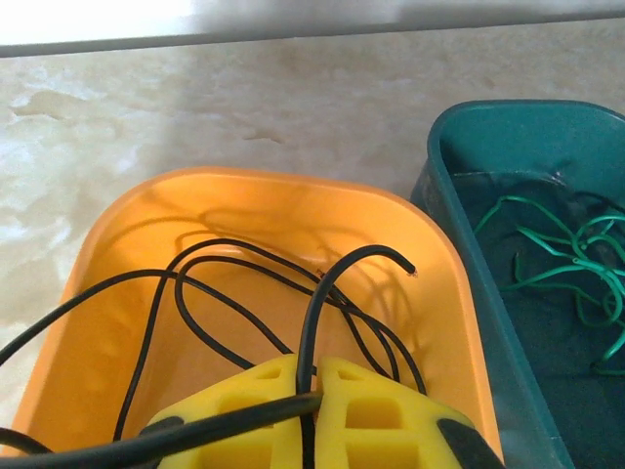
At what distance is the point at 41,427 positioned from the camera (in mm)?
124

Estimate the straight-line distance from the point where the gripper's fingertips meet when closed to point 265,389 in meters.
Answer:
0.02

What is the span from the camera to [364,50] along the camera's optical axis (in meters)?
0.35

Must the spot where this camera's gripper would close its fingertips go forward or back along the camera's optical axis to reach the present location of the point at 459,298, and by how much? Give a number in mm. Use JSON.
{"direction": "forward", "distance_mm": 72}

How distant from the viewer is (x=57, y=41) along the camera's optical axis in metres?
0.31

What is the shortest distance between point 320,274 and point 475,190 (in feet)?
0.46

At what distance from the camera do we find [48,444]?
0.13 m

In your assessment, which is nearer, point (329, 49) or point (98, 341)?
point (98, 341)

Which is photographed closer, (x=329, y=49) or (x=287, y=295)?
(x=287, y=295)

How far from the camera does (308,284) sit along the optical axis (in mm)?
224

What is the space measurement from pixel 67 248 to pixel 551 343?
0.29 meters

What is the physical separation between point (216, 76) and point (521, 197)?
253 millimetres

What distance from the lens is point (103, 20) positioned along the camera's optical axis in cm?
30.8

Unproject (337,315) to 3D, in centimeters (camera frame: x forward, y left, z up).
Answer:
(21.8, -1.8, -4.4)

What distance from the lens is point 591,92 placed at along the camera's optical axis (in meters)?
0.37

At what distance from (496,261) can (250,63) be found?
9.72 inches

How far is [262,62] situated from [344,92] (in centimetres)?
7.5

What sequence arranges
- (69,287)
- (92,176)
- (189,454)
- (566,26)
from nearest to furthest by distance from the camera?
(189,454) < (69,287) < (92,176) < (566,26)

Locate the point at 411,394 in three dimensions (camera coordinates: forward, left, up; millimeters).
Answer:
(72, -20, -30)

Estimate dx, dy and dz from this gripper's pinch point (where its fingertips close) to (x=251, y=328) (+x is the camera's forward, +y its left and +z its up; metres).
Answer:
(0.114, 0.030, -0.015)

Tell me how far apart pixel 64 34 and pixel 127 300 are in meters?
0.26

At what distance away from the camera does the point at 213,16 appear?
0.33 metres

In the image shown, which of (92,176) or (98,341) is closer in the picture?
(98,341)

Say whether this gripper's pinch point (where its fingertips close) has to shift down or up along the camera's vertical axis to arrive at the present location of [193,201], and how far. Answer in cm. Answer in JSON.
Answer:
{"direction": "up", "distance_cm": 5.2}

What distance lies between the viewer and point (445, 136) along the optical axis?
23.5 cm

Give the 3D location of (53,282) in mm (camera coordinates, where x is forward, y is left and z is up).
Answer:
(208, 138, -25)

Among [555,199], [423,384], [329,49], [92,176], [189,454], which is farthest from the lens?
[329,49]
